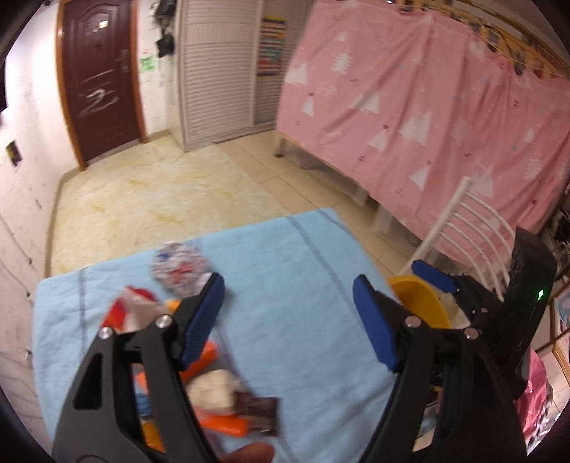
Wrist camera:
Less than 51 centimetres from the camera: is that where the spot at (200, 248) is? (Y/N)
Y
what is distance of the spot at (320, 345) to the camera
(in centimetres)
22.8 centimetres
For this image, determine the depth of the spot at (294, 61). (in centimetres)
135.0 centimetres
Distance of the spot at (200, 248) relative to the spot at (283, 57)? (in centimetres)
239.6 centimetres
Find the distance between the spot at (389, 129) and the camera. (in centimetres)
113.6 centimetres
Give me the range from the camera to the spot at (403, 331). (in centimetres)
6.9 centimetres
